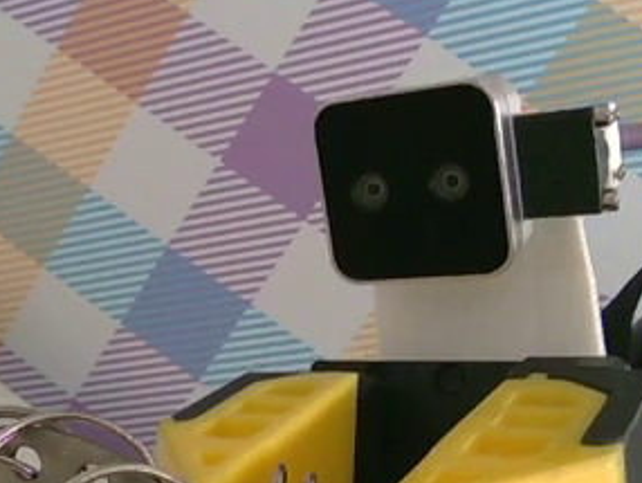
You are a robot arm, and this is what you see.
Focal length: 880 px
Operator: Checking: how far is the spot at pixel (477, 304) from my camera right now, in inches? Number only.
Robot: 7.8
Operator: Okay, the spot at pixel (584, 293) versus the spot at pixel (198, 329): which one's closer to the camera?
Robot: spot at pixel (584, 293)
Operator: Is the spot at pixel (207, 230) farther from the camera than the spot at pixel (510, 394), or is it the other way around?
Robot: spot at pixel (207, 230)
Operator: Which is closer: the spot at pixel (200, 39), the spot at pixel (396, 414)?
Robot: spot at pixel (396, 414)
